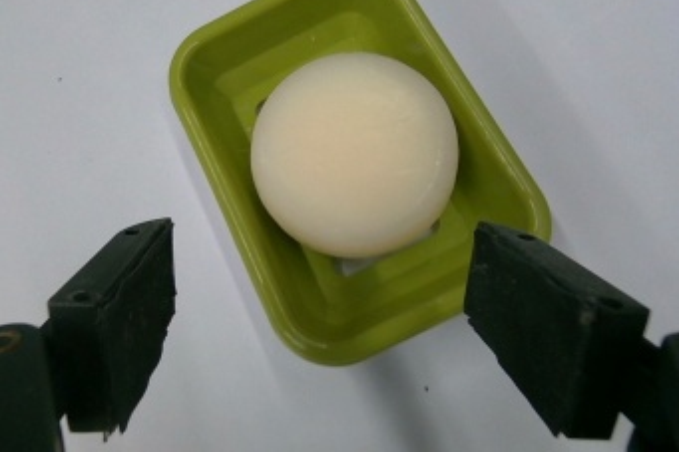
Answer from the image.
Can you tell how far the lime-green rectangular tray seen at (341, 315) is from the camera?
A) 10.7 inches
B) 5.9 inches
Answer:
B
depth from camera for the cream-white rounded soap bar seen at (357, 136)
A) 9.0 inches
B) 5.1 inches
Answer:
B
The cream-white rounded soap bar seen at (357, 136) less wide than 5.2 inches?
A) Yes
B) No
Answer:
A
